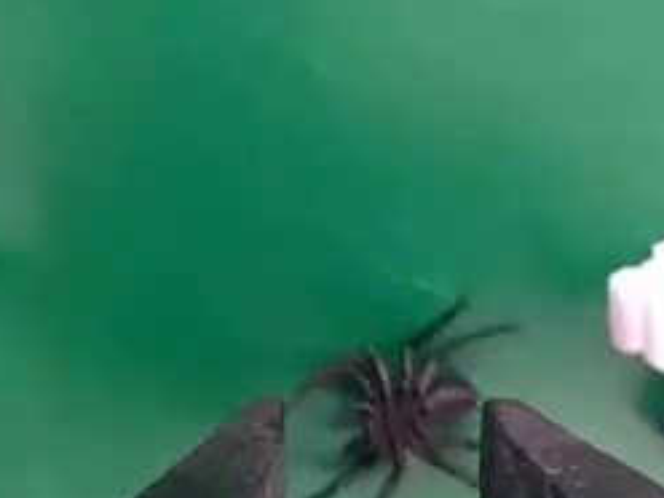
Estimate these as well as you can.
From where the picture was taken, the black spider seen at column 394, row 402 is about 119 millimetres away.
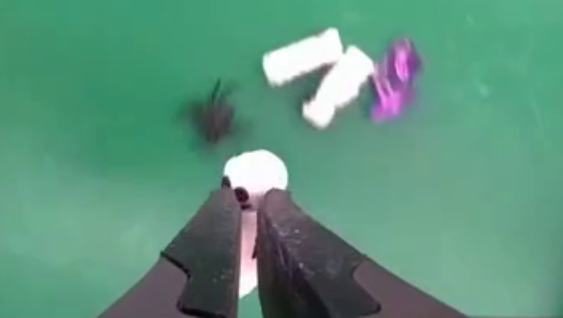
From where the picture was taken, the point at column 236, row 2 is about 226 millimetres away.
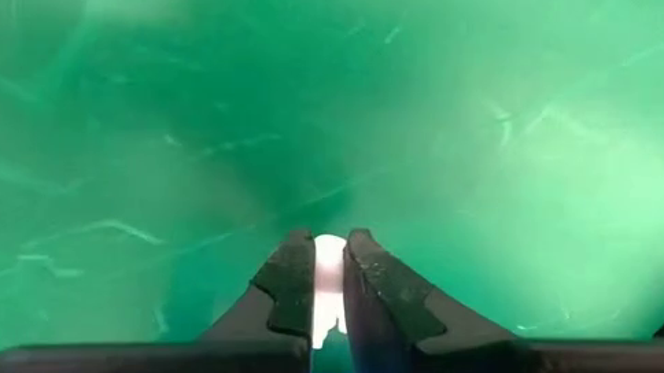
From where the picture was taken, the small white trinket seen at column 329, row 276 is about 111 millimetres away.
